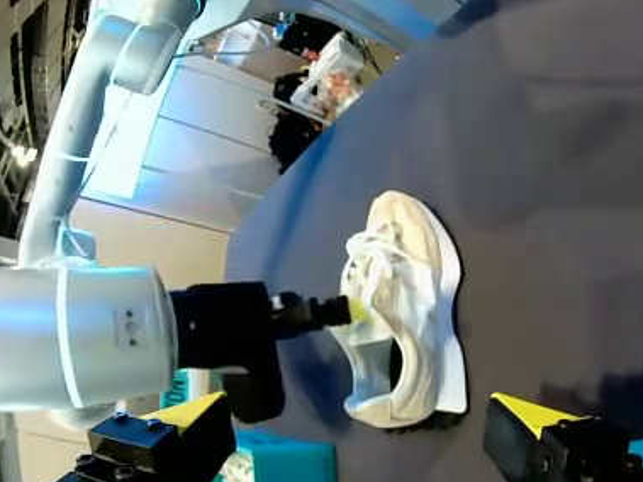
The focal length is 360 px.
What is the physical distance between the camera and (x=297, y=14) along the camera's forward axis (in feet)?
7.713

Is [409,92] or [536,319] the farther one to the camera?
[409,92]

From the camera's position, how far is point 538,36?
1.115 ft

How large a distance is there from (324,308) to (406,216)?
157 millimetres

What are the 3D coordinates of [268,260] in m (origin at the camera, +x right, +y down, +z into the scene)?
(-0.131, 0.048, 0.886)

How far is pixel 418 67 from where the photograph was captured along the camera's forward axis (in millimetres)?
544

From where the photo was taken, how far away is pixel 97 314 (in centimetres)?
18.7

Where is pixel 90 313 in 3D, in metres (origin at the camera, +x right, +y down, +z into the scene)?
(-0.143, 0.041, 0.185)

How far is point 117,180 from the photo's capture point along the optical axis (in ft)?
6.065

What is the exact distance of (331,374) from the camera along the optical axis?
551mm

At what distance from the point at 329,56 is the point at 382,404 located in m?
2.562

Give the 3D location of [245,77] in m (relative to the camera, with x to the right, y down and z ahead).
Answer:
(-0.716, -1.481, 2.970)

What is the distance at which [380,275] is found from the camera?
344 millimetres

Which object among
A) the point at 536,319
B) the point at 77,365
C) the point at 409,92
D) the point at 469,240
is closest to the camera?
the point at 77,365

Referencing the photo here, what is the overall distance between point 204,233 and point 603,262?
2.399m

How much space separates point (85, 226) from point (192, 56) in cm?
174.4

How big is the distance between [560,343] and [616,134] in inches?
8.23

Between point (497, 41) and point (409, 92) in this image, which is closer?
point (497, 41)

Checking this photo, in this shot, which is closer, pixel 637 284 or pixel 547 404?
pixel 637 284

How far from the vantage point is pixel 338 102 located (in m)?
2.423

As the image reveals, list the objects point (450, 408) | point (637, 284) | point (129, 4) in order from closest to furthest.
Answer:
point (637, 284) < point (450, 408) < point (129, 4)

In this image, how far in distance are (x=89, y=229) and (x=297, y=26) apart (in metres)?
2.061

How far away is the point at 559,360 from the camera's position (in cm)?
25.6
